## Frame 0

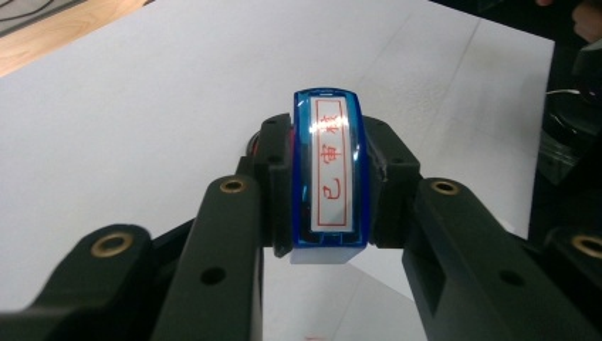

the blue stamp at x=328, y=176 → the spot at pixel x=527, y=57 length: 46.6 cm
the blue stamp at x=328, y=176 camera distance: 9.5 cm
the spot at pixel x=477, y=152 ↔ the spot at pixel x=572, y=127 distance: 58.6 cm
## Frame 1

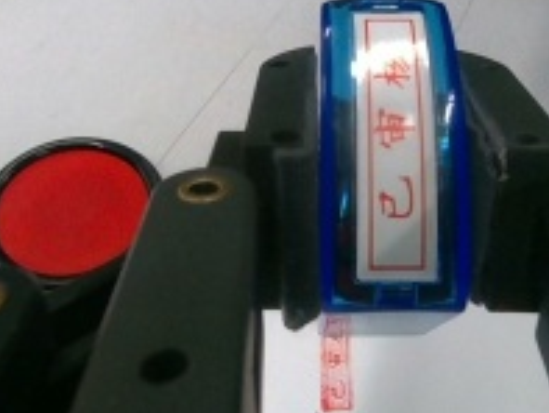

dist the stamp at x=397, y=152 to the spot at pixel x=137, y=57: 23.3 cm
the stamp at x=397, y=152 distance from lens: 9.2 cm
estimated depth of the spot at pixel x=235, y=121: 28.3 cm
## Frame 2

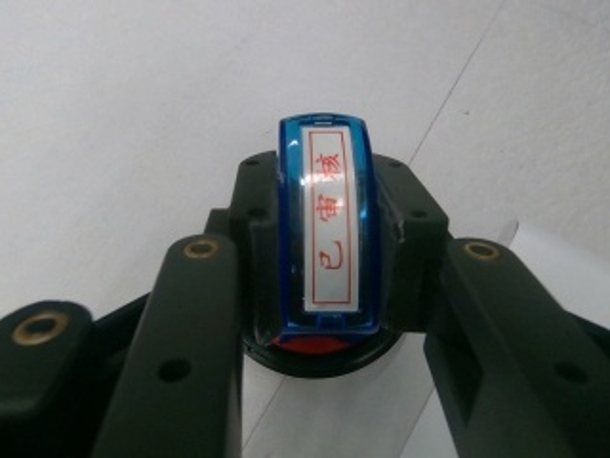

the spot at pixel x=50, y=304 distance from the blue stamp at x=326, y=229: 5.6 cm
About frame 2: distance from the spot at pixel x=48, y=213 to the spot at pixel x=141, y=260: 4.2 cm
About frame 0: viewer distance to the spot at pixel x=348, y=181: 9.5 cm
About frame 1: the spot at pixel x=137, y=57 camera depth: 29.9 cm
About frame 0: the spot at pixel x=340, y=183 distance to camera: 9.5 cm
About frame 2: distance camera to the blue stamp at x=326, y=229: 9.5 cm
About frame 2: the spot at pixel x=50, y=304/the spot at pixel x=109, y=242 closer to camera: the spot at pixel x=50, y=304
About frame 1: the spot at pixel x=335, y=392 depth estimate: 22.0 cm
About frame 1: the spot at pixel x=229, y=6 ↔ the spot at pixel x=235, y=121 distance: 8.0 cm
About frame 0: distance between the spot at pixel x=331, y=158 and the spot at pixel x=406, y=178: 2.3 cm
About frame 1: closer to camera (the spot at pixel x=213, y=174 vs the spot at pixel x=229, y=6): the spot at pixel x=213, y=174
